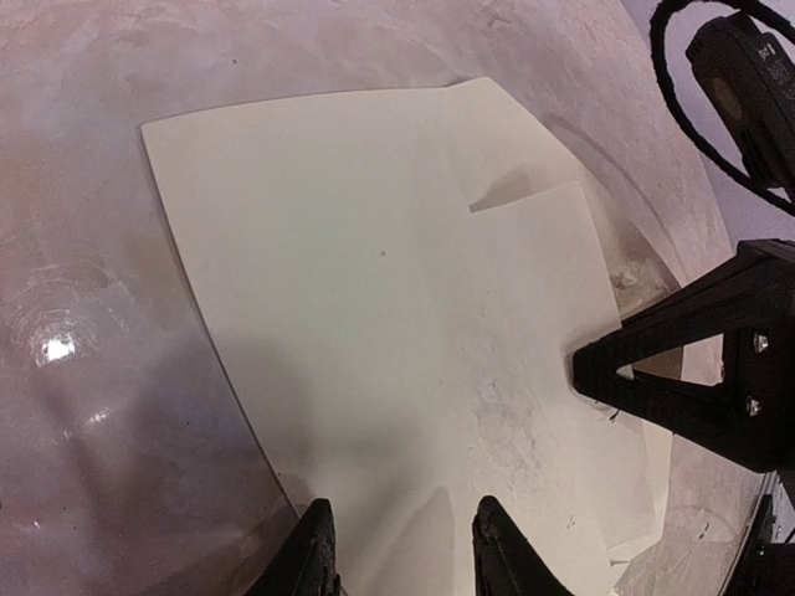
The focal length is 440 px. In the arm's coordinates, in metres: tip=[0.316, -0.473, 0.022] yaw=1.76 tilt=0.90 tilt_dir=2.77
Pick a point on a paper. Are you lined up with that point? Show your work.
Paper: pixel (528, 360)
Spot straight below the gripper: (376, 507)
Offset right in the image ~ 0.054 m
Offset up in the image ~ 0.041 m
Image right, in the arm's axes = (cos(yaw), sin(yaw)) = (cos(1.76), sin(1.76)) = (-0.188, 0.982)
Image up, in the arm's axes = (-sin(yaw), cos(yaw)) = (-0.982, -0.188)
Move = offset right * image right + offset up * image up = 0.054 * (-0.188, 0.982) + 0.041 * (-0.982, -0.188) = (-0.050, 0.045) m
Target = tip + move = (0.316, -0.473) + (-0.050, 0.045) = (0.266, -0.428) m
Length of the move = sqrt((-0.050)**2 + 0.045**2) = 0.067 m
Lined up (within 0.02 m)? 0.067 >= 0.02, so no
